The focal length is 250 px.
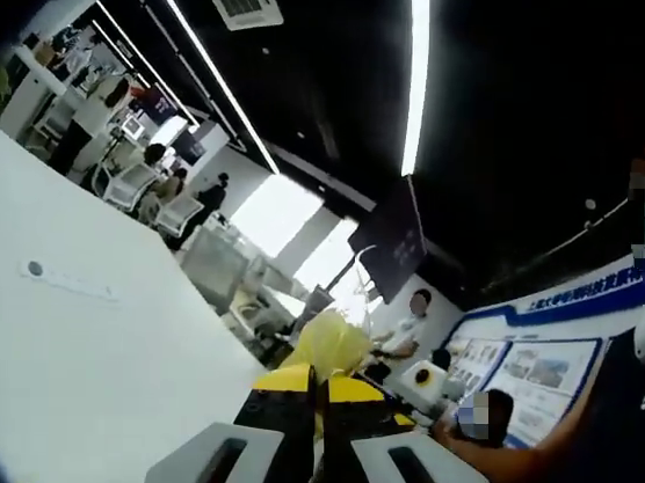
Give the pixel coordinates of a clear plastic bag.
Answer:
(332,345)

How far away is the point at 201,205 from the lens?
103.51 inches

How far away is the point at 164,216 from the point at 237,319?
1.728 m

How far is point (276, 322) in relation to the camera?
82.56 inches

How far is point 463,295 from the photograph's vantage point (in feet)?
11.867

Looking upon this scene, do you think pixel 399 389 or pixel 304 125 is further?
pixel 304 125

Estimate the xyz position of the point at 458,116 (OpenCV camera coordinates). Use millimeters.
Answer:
(1117, -1042, 1603)

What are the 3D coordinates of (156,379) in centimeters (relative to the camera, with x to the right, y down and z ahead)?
(-30.7, 25.0, 32.1)

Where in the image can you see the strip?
[71, 279]

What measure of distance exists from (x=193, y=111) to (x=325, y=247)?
4799mm

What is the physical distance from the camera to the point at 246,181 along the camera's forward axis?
16.644ft

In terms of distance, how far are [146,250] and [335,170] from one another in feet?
11.316

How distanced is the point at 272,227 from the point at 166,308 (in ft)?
14.008

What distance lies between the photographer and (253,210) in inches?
194.21

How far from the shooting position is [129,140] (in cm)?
202.5

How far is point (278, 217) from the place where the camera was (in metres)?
4.843

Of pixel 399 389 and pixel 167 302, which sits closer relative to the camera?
pixel 399 389

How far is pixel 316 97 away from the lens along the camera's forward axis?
8.701ft

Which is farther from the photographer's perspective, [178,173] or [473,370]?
[178,173]
